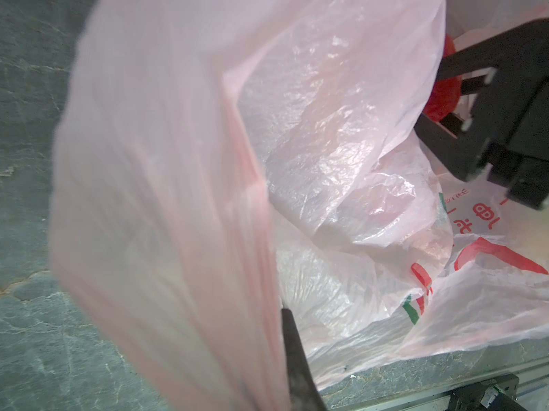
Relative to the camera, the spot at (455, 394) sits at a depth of 36 cm.
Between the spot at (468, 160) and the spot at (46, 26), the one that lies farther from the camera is the spot at (46, 26).
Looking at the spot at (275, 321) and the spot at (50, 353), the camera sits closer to the spot at (275, 321).
